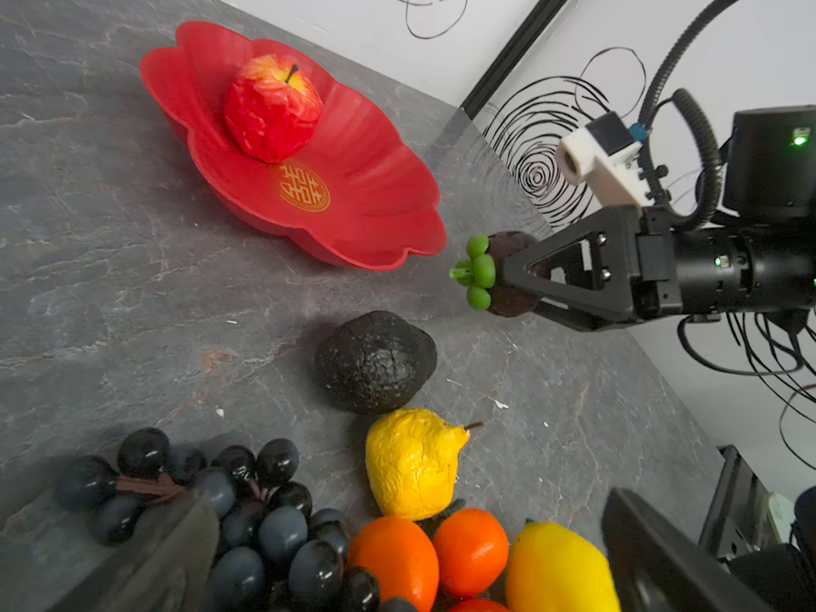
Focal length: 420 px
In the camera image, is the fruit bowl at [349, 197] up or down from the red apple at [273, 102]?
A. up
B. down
B. down
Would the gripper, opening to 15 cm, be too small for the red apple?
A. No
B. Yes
A. No
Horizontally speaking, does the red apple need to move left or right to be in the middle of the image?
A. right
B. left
A. right
